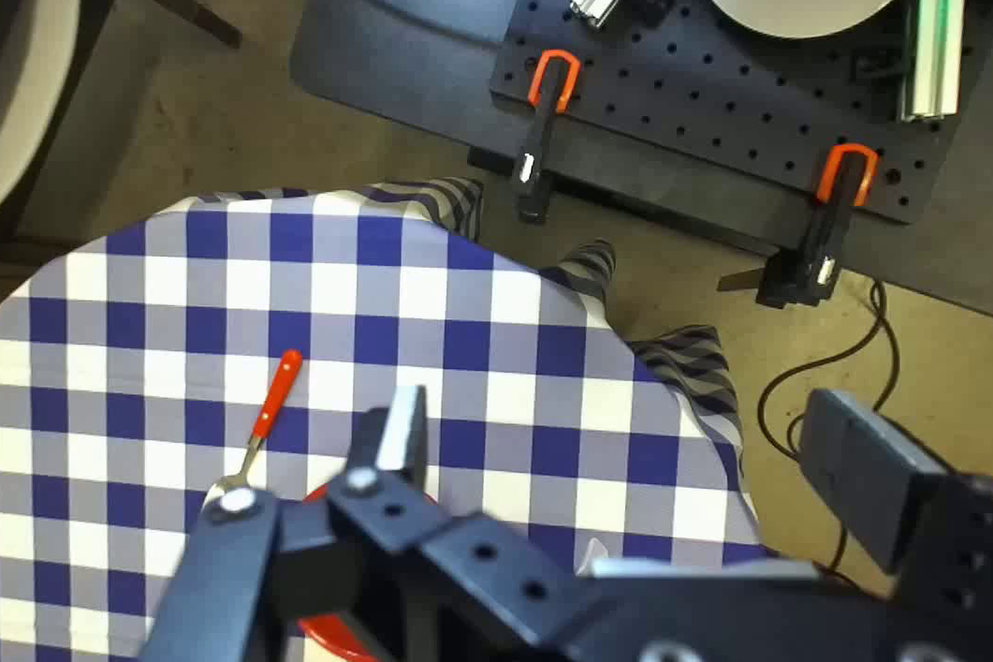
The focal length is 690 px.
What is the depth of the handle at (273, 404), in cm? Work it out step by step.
True size: about 8.8 cm
Endpoints: (259, 438), (296, 350)
Size in the image = sqrt((296 - 259)^2 + (438 - 350)^2) = 95 px
Distance = focal length * true size / size in the image = 690 * 8.8 / 95 = 63.9 cm
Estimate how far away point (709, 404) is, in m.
0.685
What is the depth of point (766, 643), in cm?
8.3
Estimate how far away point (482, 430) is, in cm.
59.8
